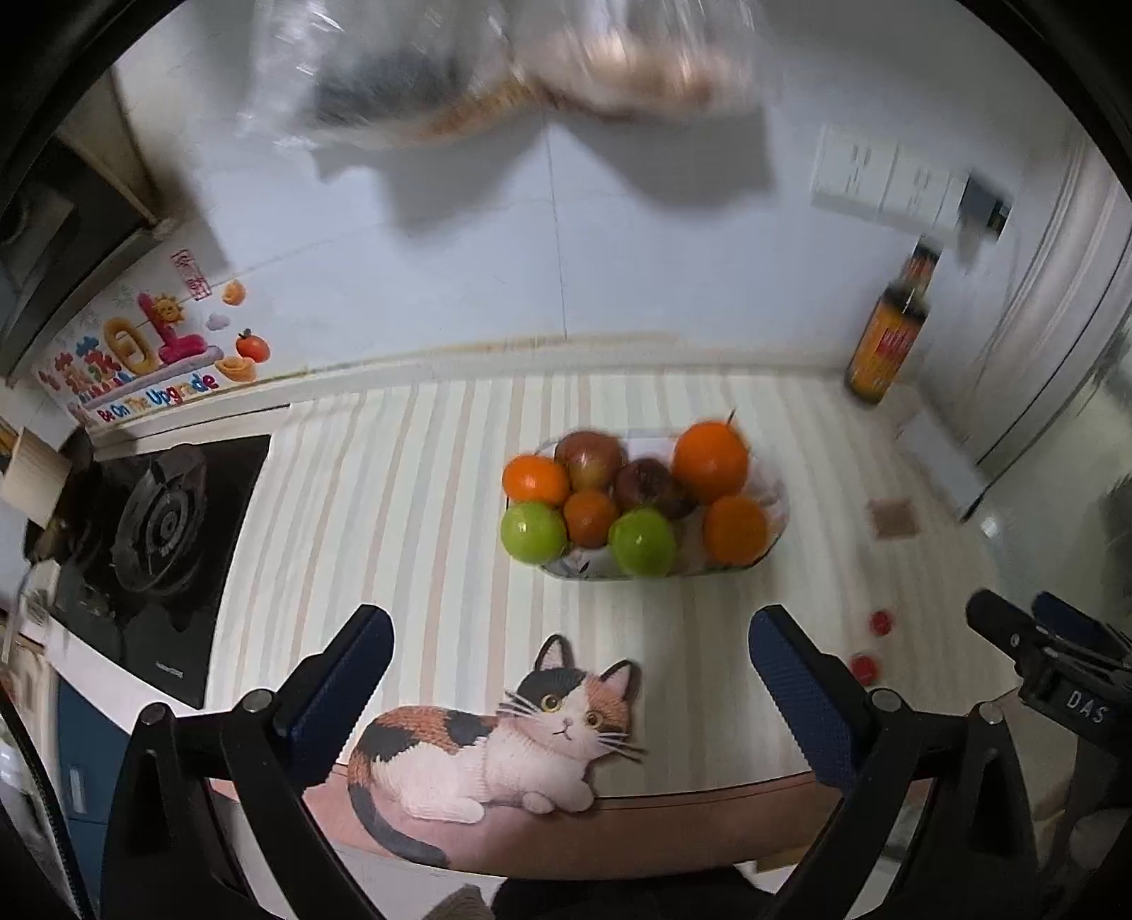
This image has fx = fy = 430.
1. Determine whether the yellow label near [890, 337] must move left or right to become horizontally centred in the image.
left
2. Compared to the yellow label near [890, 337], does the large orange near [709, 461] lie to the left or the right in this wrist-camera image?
left
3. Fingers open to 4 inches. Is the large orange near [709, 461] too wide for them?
nope
